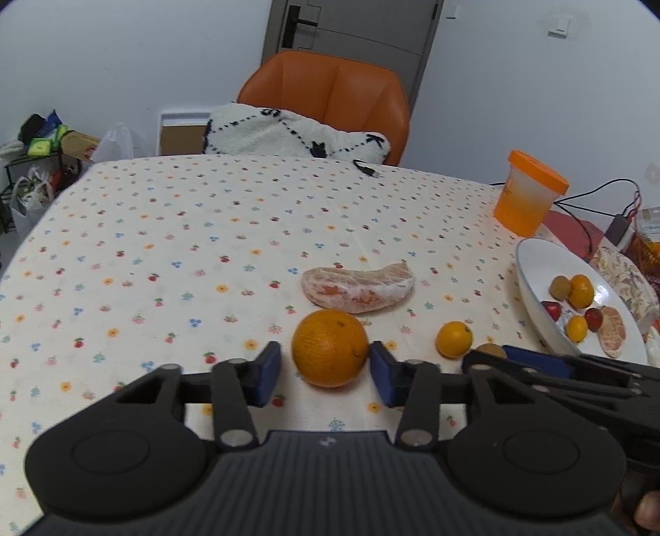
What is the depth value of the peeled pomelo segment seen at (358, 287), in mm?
It's 196 mm away.

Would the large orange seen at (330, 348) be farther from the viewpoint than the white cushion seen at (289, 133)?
no

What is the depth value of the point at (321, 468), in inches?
It's about 2.0 in away.

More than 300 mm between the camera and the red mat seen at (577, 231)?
yes

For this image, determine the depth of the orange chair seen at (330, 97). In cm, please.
Roughly 76.9 cm from the viewpoint.

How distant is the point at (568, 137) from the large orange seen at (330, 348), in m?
Just about 1.099 m.

